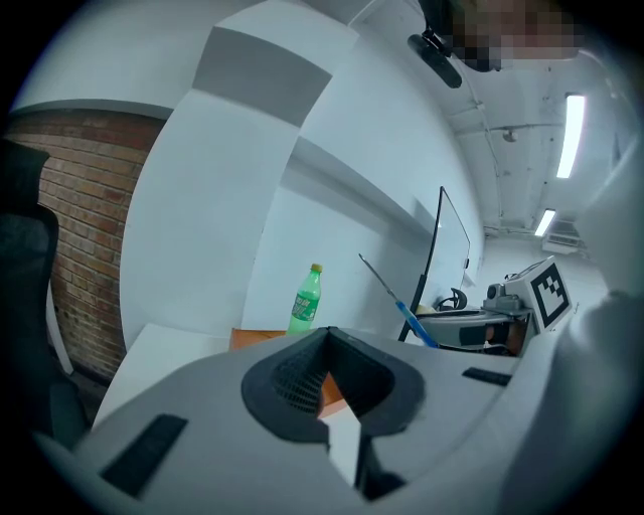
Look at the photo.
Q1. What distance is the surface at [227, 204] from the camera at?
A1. 37.1 centimetres.

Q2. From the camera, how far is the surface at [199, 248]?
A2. 35.0 centimetres.

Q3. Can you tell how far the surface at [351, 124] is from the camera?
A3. 54.4 centimetres.

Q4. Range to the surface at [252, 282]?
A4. 60.8 centimetres.

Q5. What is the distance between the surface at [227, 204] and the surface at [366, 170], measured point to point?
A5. 58.2 centimetres.

